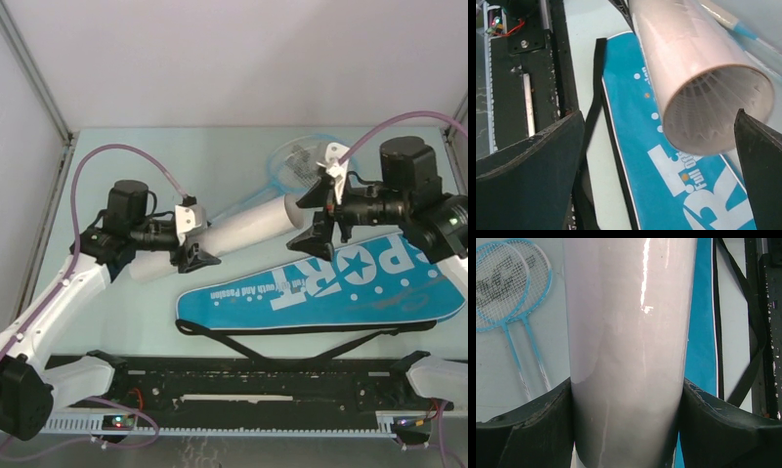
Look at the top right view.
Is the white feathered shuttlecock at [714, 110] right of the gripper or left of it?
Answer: Right.
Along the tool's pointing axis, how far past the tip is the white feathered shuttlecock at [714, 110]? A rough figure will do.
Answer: 0.02 m.
